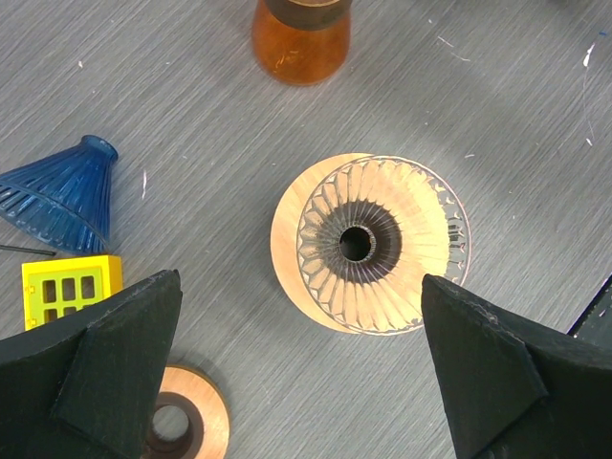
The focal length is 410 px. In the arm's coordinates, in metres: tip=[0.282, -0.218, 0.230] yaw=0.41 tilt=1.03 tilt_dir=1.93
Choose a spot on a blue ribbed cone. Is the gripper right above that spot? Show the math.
Blue ribbed cone: pixel (49, 196)
Spot straight below the gripper: (289, 287)
Offset right in the image ≈ -0.160 m
Offset up in the image ≈ 0.061 m
Image right, in the arm's axes = (cos(yaw), sin(yaw)) = (cos(0.41), sin(0.41)) = (0.917, 0.399)
Image up, in the arm's axes = (-sin(yaw), cos(yaw)) = (-0.399, 0.917)
Move = offset right × image right + offset up × image up = -0.160 × (0.917, 0.399) + 0.061 × (-0.399, 0.917) = (-0.171, -0.008) m
Target = tip + move = (0.282, -0.218) + (-0.171, -0.008) = (0.111, -0.226) m
Distance to move = √((-0.171)² + (-0.008)²) = 0.171 m
Lined up (within 0.02 m)? 0.171 ≥ 0.02, so no
